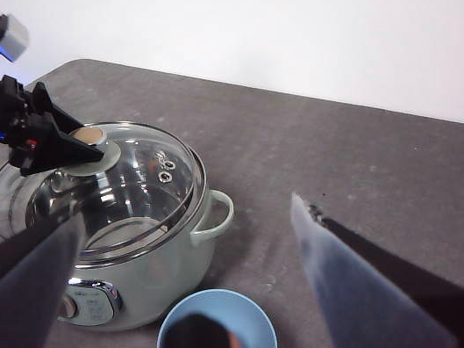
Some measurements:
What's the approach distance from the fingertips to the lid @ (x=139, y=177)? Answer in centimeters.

The lid @ (x=139, y=177) is 37.9 centimeters ahead.

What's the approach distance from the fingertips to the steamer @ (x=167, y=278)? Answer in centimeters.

The steamer @ (x=167, y=278) is 22.5 centimeters ahead.

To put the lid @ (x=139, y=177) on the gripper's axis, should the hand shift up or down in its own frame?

In the tool frame, pointing straight at the lid @ (x=139, y=177) requires the gripper to move down.

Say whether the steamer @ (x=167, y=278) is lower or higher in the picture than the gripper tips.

The steamer @ (x=167, y=278) is lower in the picture.

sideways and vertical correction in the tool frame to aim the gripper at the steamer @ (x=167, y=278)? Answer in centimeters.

Go 2.4 centimeters to the left and 22.3 centimeters down.

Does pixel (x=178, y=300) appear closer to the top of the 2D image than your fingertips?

No.

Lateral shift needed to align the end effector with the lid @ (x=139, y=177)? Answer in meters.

Probably 0.070 meters to the left.

